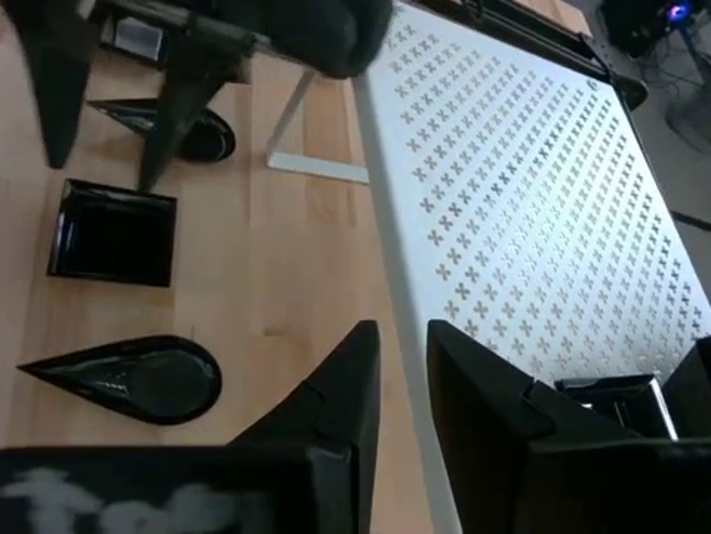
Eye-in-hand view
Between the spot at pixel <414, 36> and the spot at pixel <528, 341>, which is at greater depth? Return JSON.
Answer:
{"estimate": "spot at pixel <414, 36>"}
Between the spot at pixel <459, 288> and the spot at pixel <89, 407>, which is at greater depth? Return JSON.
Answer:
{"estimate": "spot at pixel <89, 407>"}
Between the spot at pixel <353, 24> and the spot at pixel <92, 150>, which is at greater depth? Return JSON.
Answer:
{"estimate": "spot at pixel <92, 150>"}
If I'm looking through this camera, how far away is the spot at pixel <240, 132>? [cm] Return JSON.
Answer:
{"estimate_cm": 37.3}
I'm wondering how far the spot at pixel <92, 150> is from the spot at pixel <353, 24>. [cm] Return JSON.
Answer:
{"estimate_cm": 20.3}
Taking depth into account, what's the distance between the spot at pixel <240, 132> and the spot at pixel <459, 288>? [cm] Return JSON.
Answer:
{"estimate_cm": 24.3}
